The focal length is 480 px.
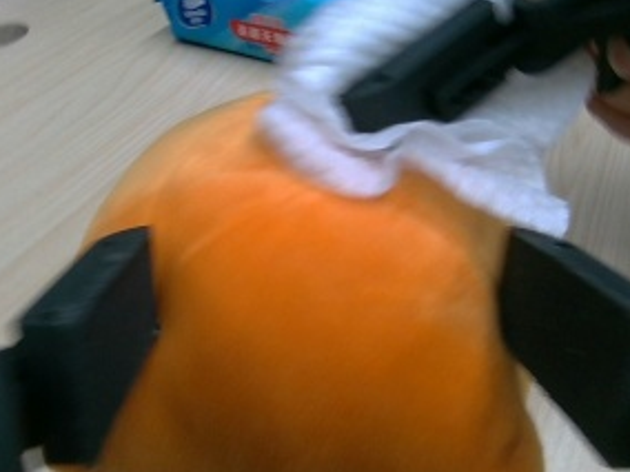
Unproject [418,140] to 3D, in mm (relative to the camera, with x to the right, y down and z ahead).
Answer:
(23, -22, 112)

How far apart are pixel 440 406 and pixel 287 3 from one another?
28.9 cm

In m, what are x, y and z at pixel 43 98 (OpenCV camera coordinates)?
(-0.189, -0.096, 0.319)

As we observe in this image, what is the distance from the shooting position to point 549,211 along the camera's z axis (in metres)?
0.103

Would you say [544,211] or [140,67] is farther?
[140,67]

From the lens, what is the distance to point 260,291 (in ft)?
0.276

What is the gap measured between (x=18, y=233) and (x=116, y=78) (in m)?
0.152

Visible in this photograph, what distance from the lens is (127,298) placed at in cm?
7.5

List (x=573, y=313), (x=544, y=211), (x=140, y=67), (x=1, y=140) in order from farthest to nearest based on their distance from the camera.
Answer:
(x=140, y=67) > (x=1, y=140) > (x=544, y=211) > (x=573, y=313)

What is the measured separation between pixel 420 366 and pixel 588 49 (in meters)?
0.093

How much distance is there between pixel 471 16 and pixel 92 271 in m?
0.094

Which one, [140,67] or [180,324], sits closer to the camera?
[180,324]

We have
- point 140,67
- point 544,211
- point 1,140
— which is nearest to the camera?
point 544,211

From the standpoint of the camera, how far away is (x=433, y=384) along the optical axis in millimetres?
86

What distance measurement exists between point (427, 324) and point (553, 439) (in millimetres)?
118

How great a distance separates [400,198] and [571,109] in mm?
55

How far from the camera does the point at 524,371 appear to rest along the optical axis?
0.296 ft

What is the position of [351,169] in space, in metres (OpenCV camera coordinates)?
(0.008, -0.015, 0.106)

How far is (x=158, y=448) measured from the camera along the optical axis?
0.089 meters

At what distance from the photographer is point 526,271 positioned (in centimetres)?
8.8

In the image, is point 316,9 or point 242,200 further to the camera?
point 316,9

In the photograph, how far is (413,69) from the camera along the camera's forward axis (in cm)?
10.6

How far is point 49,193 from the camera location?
10.03 inches
